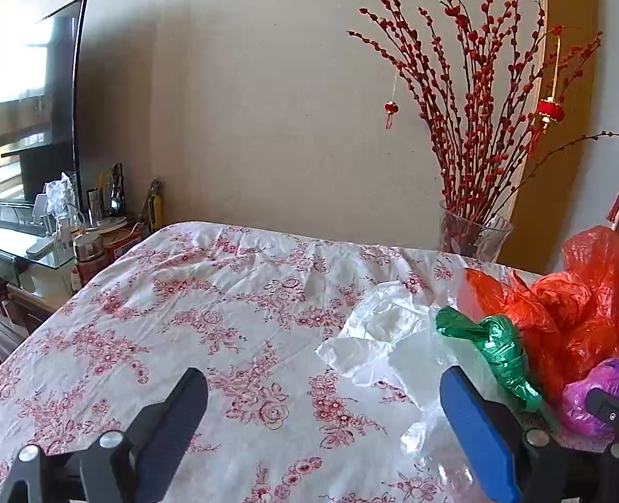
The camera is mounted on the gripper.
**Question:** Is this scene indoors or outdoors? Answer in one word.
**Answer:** Indoors

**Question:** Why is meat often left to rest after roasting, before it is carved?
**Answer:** To keep its juices in

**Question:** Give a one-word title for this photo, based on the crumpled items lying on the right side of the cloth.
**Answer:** Bags

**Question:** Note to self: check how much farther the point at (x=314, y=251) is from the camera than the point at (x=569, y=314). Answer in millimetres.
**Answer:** 128 mm

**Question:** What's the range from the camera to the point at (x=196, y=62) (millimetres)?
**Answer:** 754 mm

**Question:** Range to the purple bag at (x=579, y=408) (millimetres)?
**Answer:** 154 mm

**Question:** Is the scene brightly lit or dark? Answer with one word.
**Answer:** Bright

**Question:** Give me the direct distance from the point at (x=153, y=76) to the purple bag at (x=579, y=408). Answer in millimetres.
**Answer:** 1114 mm

